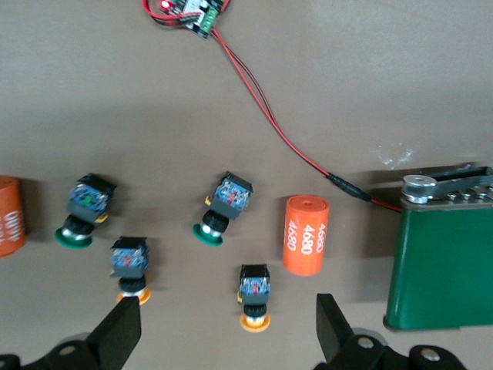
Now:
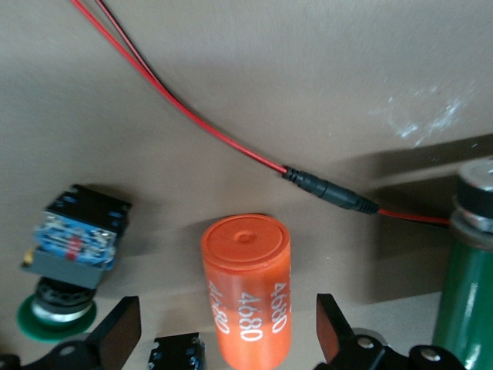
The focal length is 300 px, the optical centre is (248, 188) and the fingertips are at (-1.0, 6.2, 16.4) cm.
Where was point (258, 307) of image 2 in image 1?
[312, 234]
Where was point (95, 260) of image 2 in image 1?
[239, 205]
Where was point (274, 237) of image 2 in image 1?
[321, 204]
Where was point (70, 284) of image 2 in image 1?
[224, 216]
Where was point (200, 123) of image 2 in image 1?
[293, 148]
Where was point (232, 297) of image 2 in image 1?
[301, 227]
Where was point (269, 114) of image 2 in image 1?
[324, 147]
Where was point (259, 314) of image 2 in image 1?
[312, 238]
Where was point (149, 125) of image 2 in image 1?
[269, 147]
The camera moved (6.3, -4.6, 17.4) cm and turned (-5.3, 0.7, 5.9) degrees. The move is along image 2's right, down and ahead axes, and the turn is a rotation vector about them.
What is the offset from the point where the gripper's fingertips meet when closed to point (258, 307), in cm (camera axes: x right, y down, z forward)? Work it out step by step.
Match in image 1: (312, 234)
Lens distortion: small
Without the rotation = (312, 234) rotated by (5.3, -0.7, -5.9) degrees = (311, 199)
Shift in y = 199 - 307 = -108 px
Pixels from centre = 199 - 188 = 11 px
Depth = (focal length * move down - pixels from centre * move ahead) / shift = (300 * (-4.6) - 11 * 17.4) / (-108) = (-1380 - 191.4) / (-108) = -1571.4 / (-108) = 14.6 cm
Right of the camera = (x - centre x) * depth / focal length = (258 - 248) * 14.6 / 300 = 0.5 cm
Down from the camera = (y - centre y) * depth / focal length = (307 - 188) * 14.6 / 300 = 5.8 cm
Offset = (right, down, depth) - fingertips = (0.5, 5.8, 14.6) - (-1.0, 6.2, 16.4) = (1.5, -0.4, -1.8) cm
Between the fingers? yes
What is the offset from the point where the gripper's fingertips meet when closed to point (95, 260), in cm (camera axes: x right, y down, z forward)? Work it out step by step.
Match in image 1: (239, 205)
Lens distortion: small
Without the rotation = (239, 205) rotated by (5.3, -0.7, -5.9) degrees = (236, 178)
Shift in x = 236 - 95 = 141 px
Pixels from centre = 236 - 248 = -12 px
Depth = (focal length * move right - pixels from centre * move ahead) / shift = (300 * 6.3 - (-12) * 17.4) / 141 = (1890 - (-208.8)) / 141 = 2098.8 / 141 = 14.9 cm
Right of the camera = (x - centre x) * depth / focal length = (95 - 248) * 14.9 / 300 = -7.6 cm
Down from the camera = (y - centre y) * depth / focal length = (260 - 188) * 14.9 / 300 = 3.6 cm
Offset = (right, down, depth) - fingertips = (-7.6, 3.6, 14.9) - (-1.0, 6.2, 16.4) = (-6.6, -2.6, -1.5) cm
Between the fingers? no
